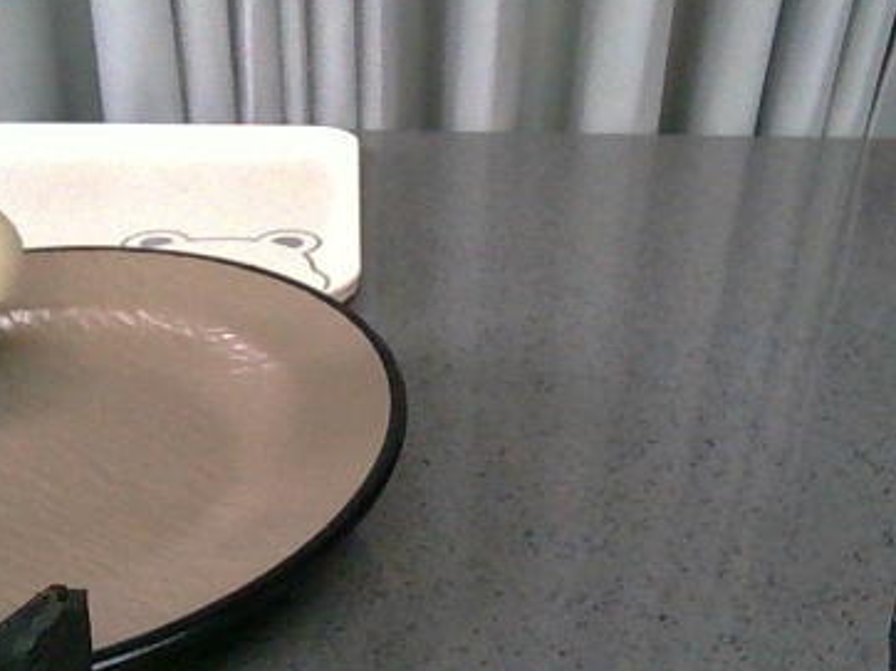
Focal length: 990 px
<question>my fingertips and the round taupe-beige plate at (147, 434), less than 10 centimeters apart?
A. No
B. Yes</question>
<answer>A</answer>
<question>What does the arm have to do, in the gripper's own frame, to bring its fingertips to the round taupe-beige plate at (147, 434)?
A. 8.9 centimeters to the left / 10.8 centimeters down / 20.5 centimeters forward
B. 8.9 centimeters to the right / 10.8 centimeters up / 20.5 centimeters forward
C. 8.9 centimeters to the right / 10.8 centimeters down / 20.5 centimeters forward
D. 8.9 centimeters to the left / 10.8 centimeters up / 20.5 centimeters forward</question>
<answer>A</answer>
